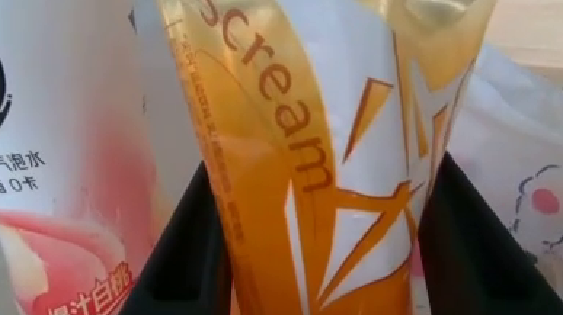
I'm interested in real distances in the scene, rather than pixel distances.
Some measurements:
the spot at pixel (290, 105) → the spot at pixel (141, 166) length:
10 centimeters
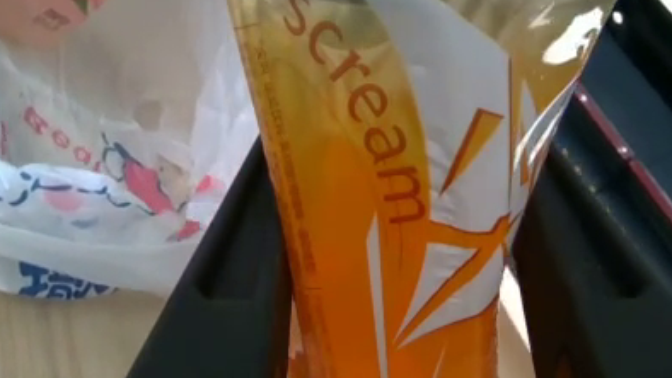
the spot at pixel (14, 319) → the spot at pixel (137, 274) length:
5 centimeters
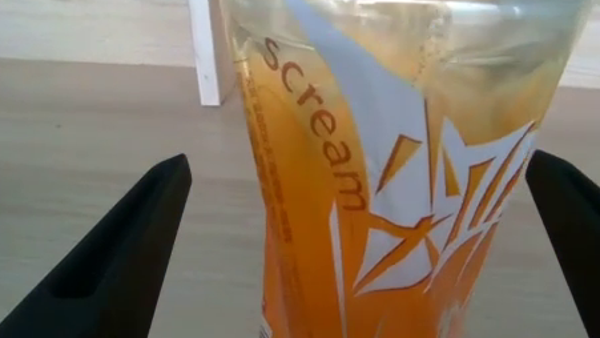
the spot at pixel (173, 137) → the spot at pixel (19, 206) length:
12 centimeters
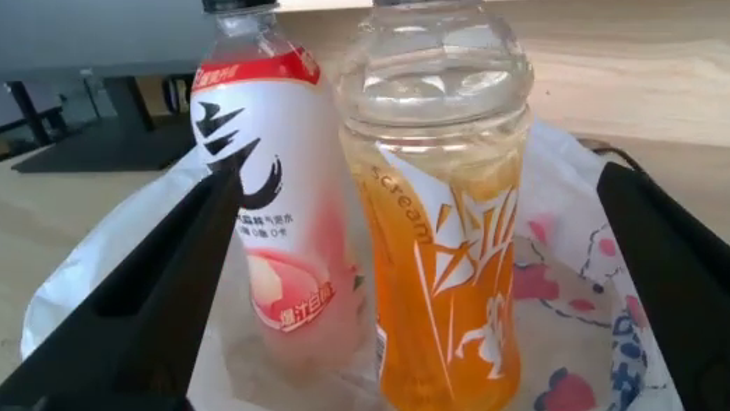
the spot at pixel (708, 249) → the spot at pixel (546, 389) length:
18 centimeters
